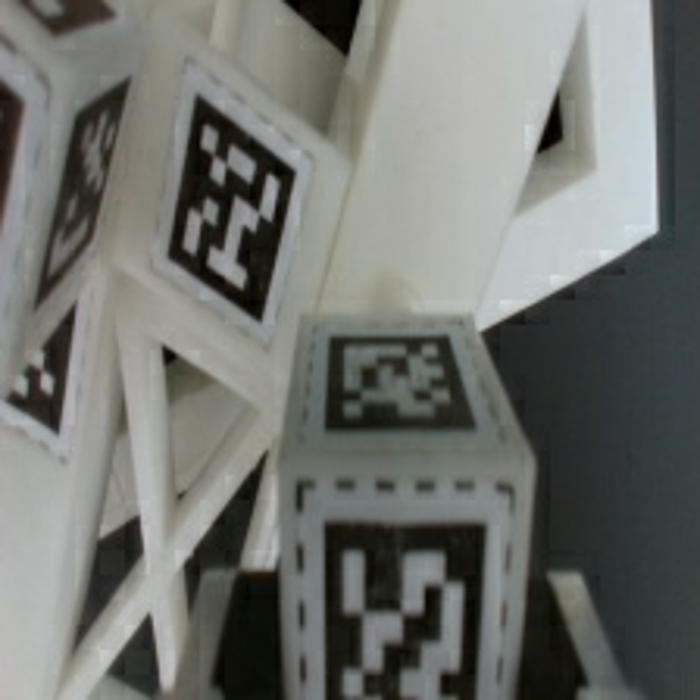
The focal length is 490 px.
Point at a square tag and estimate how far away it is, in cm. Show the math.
Location: (235, 185)
Opposite edges: (167, 191), (297, 213)
Apparent size = sqrt((297 - 167)^2 + (213 - 191)^2) = 132 px
True size ≈ 2.6 cm
Distance = focal length * true size / apparent size = 490 * 2.6 / 132 = 9.7 cm
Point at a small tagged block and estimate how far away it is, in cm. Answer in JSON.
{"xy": [407, 470], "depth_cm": 5.8}
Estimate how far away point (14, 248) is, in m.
0.068
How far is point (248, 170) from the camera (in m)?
0.098
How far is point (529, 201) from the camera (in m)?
0.173
